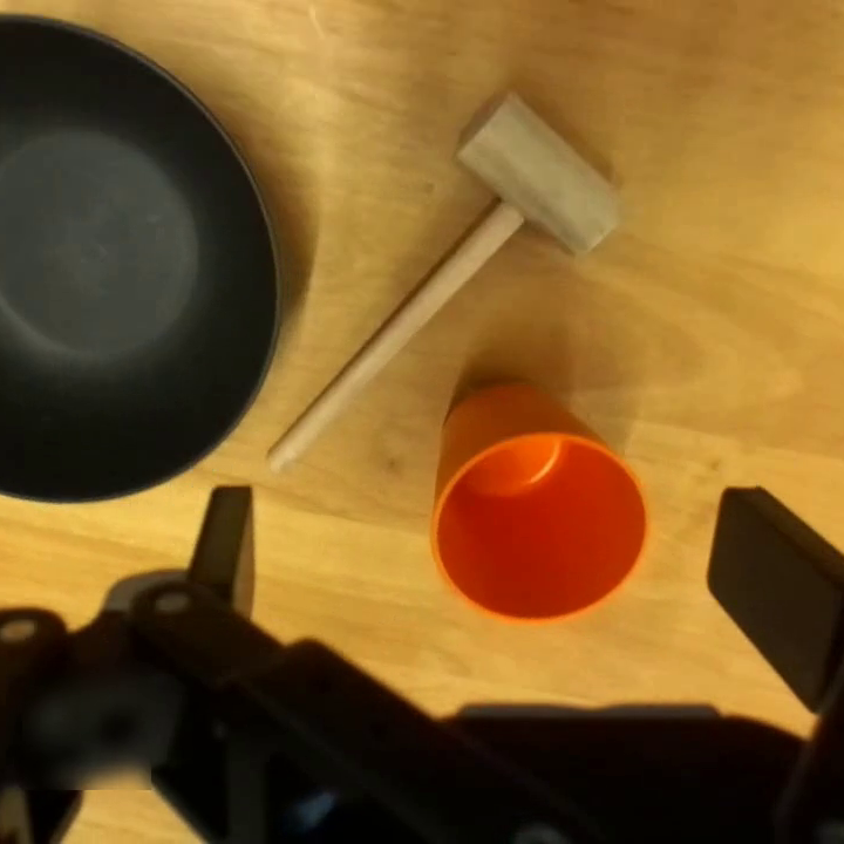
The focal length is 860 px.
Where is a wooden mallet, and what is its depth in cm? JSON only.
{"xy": [551, 189], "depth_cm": 31.2}
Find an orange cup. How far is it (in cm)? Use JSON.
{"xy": [540, 514], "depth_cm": 36.7}
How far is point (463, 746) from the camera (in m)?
0.079
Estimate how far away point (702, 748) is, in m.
0.090
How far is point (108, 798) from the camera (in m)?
0.480
